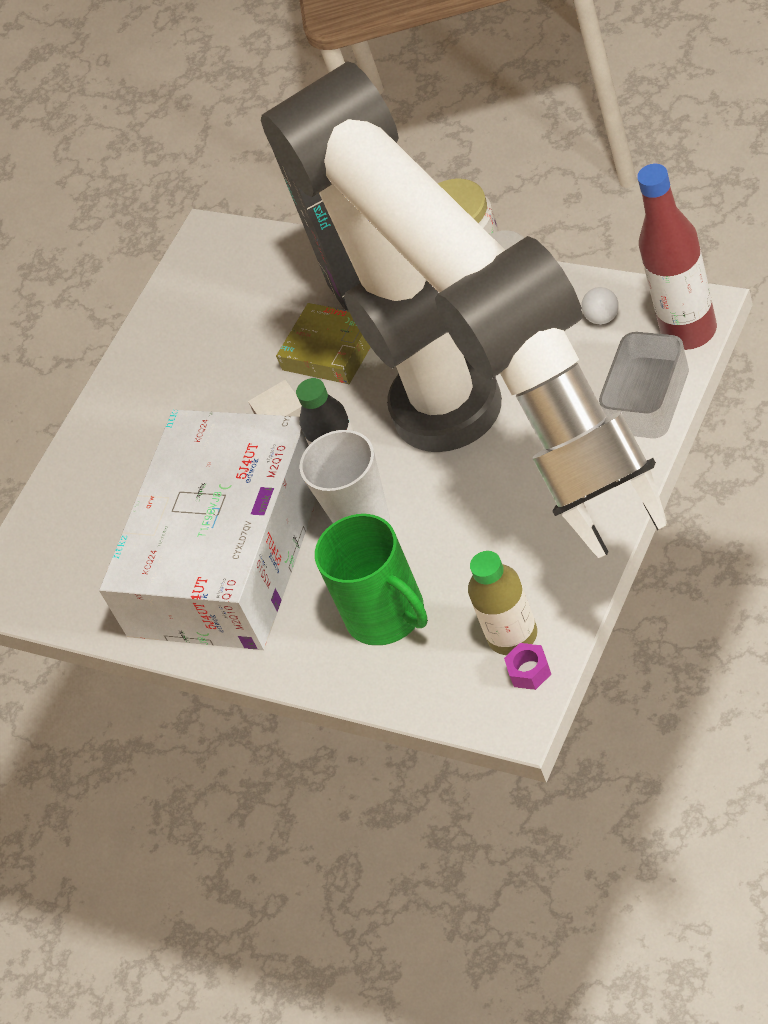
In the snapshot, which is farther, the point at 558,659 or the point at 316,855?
the point at 316,855

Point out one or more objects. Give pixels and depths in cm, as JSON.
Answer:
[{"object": "box", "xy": [324, 345], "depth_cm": 255.3}]

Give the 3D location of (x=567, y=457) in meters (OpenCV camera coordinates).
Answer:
(0.165, -0.049, 2.085)

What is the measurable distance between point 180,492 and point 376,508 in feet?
0.672

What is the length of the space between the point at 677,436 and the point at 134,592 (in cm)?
57.5

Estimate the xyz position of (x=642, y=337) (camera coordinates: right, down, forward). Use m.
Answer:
(0.270, -0.182, 2.428)

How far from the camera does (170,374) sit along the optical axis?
8.611 ft

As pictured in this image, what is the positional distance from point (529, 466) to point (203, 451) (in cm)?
33.9

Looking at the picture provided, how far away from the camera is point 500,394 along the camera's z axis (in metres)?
2.465

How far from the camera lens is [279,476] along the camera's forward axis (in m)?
2.373

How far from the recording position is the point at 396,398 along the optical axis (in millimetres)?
2466

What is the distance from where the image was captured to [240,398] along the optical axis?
2574 mm

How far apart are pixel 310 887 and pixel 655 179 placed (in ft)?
3.977

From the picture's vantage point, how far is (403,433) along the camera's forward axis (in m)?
2.453

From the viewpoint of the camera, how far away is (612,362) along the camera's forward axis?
2.411 m

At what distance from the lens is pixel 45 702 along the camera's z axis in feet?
11.154

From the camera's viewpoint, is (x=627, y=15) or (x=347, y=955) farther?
(x=627, y=15)

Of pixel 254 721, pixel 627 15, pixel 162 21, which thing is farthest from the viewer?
pixel 162 21
